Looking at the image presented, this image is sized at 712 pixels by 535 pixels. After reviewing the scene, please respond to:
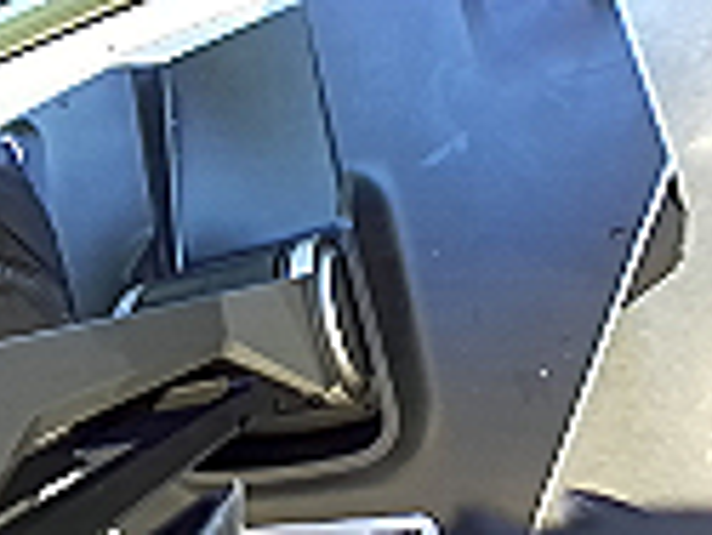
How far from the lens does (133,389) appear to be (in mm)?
205

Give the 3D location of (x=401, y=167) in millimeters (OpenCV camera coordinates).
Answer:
(37, -82, 427)

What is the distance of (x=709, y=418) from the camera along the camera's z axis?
0.609 metres

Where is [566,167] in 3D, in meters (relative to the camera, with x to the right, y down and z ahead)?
(0.156, -0.074, 0.391)

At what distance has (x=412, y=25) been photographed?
17.34 inches

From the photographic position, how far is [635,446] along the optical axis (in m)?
0.636

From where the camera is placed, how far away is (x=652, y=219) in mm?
370

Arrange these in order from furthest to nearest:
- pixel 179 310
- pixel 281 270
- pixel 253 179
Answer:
1. pixel 253 179
2. pixel 281 270
3. pixel 179 310

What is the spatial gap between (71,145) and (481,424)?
506 mm

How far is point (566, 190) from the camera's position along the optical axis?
390 mm

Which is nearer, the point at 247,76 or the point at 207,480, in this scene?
the point at 207,480

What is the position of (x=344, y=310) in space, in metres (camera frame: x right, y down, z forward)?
(-0.008, 0.030, 0.366)

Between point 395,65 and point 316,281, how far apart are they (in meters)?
0.213

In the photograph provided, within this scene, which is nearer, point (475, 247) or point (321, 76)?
point (475, 247)

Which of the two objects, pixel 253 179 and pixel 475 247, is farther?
pixel 253 179

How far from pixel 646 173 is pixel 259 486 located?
0.377 m

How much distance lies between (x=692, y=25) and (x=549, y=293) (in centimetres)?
44.0

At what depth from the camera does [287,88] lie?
50.4 centimetres

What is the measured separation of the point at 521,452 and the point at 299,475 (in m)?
0.166

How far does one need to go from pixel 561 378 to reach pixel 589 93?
211 millimetres

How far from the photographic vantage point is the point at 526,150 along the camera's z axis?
402 millimetres

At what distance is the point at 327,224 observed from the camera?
46.5 cm

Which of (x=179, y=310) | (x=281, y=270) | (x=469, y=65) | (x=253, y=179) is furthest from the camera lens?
(x=253, y=179)
